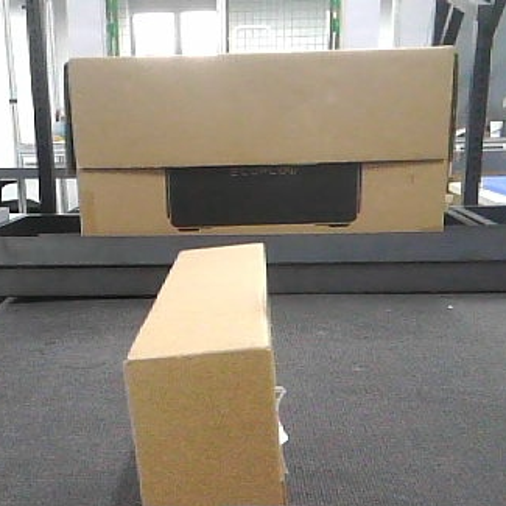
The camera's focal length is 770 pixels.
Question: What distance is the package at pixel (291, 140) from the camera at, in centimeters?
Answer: 93.9 centimeters.

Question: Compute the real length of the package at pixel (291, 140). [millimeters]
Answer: Maybe 456 millimeters.

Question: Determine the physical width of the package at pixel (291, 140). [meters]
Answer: That'd be about 0.210 meters.

